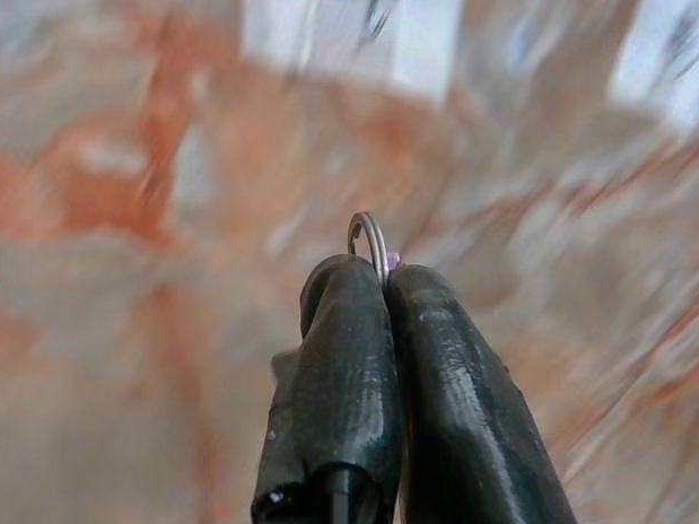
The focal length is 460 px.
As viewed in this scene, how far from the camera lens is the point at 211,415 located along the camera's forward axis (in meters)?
0.264

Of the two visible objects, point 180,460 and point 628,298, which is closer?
point 180,460

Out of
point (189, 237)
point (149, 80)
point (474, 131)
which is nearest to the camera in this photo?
point (149, 80)

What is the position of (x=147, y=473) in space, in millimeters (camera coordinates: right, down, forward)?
(-116, 122, 263)

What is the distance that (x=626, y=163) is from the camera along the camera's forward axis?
0.325m

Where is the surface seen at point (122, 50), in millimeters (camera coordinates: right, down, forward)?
(-86, -80, 171)

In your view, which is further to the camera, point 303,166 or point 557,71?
point 557,71

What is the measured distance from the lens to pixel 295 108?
0.678 feet

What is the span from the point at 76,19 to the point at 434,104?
160 millimetres

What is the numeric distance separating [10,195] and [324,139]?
0.132 meters

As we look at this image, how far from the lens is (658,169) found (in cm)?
34.4

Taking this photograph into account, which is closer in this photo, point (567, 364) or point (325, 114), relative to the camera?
point (325, 114)

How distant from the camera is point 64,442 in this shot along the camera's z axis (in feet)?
0.767

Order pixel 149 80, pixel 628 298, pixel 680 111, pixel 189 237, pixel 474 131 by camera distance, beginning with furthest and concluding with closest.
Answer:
pixel 628 298, pixel 680 111, pixel 474 131, pixel 189 237, pixel 149 80

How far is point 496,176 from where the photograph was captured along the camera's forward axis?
27.9cm

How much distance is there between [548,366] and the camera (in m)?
0.403

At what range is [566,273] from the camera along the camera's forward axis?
1.169 ft

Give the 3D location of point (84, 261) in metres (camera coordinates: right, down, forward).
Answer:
(-0.117, 0.000, 0.199)

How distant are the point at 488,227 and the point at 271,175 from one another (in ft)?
0.497

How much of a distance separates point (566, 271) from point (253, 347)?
0.246 m

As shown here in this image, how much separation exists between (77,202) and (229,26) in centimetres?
9.6

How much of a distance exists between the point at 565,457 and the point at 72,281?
0.499 m

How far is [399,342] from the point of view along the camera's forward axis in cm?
7.1
